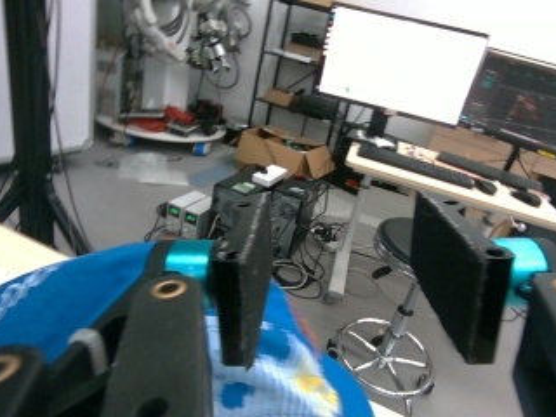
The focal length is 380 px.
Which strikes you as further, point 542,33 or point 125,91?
point 125,91

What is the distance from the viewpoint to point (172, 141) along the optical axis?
2803 millimetres

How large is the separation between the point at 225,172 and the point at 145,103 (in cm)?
87.7

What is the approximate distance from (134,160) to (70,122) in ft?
1.484

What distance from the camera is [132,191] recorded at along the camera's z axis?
7.239ft

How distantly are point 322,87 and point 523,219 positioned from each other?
935 mm

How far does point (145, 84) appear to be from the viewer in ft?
9.703

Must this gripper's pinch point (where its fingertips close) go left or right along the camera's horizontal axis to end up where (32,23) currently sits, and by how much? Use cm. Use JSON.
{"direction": "left", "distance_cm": 72.2}

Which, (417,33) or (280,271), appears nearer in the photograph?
(417,33)

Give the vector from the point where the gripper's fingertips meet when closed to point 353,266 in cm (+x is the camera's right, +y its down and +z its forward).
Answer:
(37.6, 29.6, 182.9)

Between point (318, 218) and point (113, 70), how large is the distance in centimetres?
178.7

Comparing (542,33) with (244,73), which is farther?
(244,73)

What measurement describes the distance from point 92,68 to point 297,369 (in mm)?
2524

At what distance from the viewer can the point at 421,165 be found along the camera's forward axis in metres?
1.385

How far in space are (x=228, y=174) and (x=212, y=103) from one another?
915mm

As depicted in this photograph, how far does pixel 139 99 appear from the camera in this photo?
9.734ft

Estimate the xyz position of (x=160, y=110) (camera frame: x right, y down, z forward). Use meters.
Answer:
(-0.887, -0.747, 2.934)

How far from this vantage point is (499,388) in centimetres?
137.7

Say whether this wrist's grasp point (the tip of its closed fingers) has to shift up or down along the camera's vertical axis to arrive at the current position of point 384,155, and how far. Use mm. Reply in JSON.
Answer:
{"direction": "up", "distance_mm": 209}

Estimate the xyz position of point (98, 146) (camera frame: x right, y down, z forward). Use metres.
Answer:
(-1.245, -0.429, 2.707)

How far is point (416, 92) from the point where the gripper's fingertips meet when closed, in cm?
156.6

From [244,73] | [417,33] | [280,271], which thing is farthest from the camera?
[244,73]

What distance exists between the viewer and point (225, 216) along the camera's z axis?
1.640 m

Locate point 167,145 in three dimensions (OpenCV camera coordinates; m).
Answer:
(-0.858, -0.497, 3.018)

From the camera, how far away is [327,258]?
1.945 metres

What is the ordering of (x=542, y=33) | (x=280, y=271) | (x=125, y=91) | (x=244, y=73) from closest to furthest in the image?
(x=280, y=271) → (x=542, y=33) → (x=125, y=91) → (x=244, y=73)

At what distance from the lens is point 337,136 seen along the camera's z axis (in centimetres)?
293.8
